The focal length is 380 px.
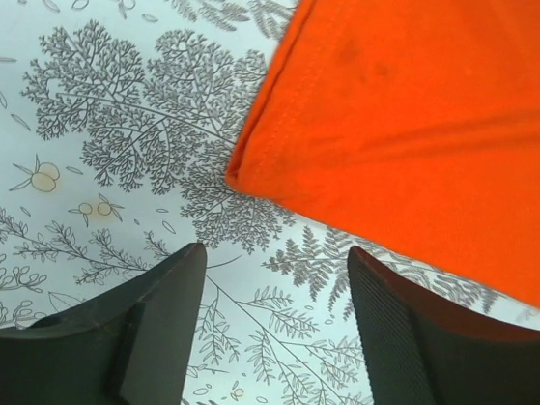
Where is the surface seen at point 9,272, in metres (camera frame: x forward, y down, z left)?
(0.195, 0.036, 0.134)

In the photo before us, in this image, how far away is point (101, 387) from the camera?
68 millimetres

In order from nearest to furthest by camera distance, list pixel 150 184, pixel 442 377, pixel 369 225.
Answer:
pixel 442 377
pixel 150 184
pixel 369 225

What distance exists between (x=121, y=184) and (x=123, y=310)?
12.0 centimetres

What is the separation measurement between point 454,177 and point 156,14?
0.176 meters

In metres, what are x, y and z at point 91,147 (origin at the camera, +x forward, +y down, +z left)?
(0.183, -0.026, 0.086)

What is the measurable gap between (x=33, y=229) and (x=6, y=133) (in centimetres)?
4.8

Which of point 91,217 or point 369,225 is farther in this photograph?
point 369,225

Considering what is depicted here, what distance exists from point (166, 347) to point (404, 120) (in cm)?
16.1

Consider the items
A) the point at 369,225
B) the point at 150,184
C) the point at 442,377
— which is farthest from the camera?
the point at 369,225

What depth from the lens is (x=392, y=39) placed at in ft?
0.614

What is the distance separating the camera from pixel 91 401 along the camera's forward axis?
6.5 centimetres

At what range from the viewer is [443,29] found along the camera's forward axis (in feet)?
0.621

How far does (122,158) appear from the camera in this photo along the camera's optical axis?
18.6cm

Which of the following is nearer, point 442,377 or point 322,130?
point 442,377

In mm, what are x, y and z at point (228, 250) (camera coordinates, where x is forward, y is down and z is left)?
(208, 26, 23)

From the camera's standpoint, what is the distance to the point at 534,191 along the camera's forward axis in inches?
8.76

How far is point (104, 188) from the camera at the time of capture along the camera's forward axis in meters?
0.189

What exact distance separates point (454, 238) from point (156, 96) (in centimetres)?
18.5

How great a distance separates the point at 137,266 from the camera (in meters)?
0.203

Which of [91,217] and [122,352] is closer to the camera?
[122,352]

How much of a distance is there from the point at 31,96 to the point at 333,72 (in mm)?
142

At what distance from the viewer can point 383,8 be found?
182 mm
